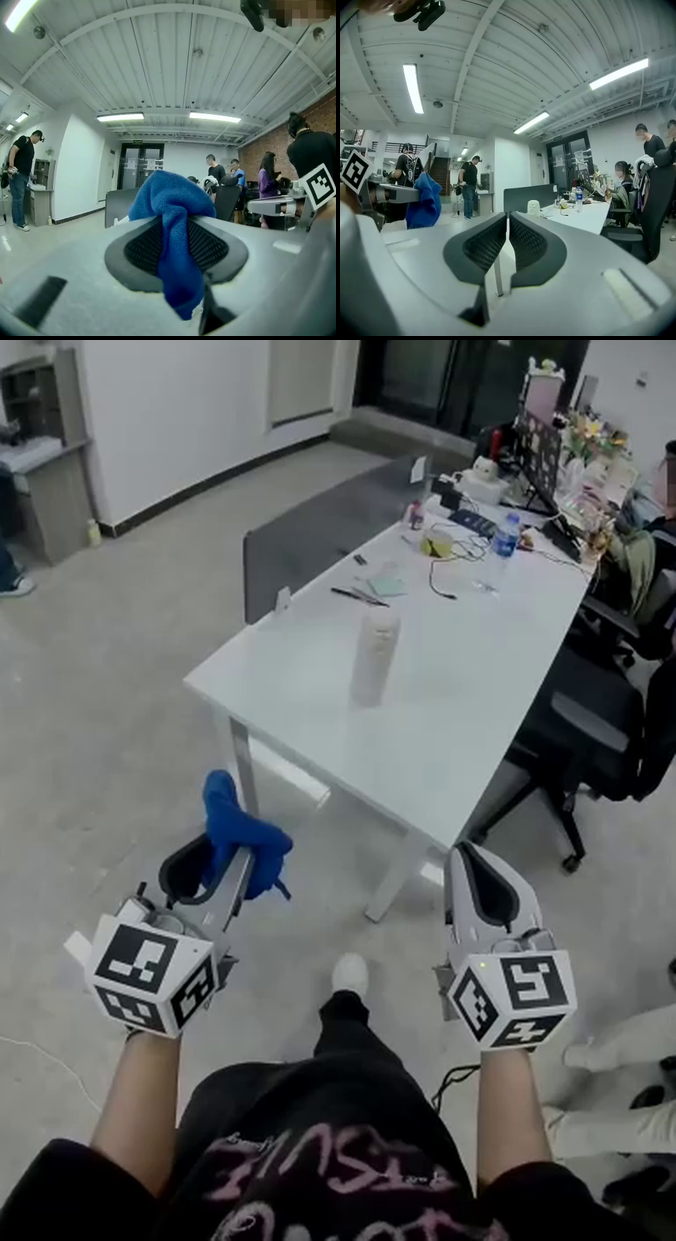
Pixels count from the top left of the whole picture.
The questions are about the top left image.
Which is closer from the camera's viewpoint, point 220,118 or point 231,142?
point 220,118

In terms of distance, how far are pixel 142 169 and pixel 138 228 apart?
4.382m

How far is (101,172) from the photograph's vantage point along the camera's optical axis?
313.6 cm

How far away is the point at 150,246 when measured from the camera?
0.245 ft

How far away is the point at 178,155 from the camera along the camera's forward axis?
4.259 m

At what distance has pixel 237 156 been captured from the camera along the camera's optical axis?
4.065 meters

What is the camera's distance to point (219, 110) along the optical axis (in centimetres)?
234.1

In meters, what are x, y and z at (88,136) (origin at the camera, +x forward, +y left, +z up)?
(2.395, 2.192, 0.857)

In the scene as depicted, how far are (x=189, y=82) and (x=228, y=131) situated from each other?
2206 mm

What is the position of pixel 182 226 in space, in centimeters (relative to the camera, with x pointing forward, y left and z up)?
(9.0, -1.3, -5.5)

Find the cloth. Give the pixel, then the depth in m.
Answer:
(170, 199), 0.095 m

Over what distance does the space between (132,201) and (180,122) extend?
2.837 meters

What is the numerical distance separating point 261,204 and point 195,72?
7.133ft

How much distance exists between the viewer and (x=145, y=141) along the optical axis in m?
4.322

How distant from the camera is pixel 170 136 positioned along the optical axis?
401.0cm

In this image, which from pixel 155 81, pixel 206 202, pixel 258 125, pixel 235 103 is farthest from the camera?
pixel 258 125

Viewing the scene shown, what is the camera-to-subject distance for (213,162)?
238.5 cm

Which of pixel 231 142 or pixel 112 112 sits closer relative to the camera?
pixel 112 112
